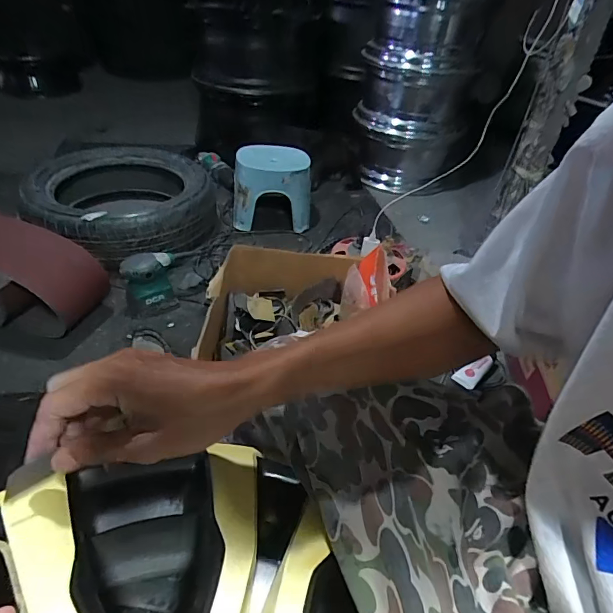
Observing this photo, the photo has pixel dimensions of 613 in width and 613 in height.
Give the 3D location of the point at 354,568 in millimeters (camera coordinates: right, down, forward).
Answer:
(35, 188, 298)

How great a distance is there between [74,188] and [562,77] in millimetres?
1382

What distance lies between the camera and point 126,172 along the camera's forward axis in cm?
141.9

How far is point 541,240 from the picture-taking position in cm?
27.4

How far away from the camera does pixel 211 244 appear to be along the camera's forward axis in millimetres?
1234

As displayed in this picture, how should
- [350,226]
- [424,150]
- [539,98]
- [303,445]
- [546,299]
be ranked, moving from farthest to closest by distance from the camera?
[424,150] → [350,226] → [539,98] → [303,445] → [546,299]

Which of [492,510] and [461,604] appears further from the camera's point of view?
[492,510]

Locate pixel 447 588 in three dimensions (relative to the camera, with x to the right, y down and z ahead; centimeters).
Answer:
(10.3, 20.7, 30.4)

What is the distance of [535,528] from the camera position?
31.1cm

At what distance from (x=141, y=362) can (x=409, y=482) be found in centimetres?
23.5

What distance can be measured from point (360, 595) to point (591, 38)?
96.7cm

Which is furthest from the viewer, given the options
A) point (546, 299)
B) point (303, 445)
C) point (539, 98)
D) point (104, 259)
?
point (104, 259)

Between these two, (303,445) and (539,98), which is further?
(539,98)

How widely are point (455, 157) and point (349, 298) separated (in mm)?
1131

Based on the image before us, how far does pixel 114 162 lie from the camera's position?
55.30 inches

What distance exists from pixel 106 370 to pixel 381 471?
9.05 inches

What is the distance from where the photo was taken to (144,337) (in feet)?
3.160

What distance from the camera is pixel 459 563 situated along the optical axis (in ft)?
1.024

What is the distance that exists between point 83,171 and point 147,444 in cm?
134.3

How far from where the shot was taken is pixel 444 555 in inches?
12.48

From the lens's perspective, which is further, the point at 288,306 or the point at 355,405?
the point at 288,306

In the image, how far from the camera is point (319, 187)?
5.538 feet

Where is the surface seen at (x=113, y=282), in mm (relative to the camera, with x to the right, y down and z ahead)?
(-523, -65, 1123)
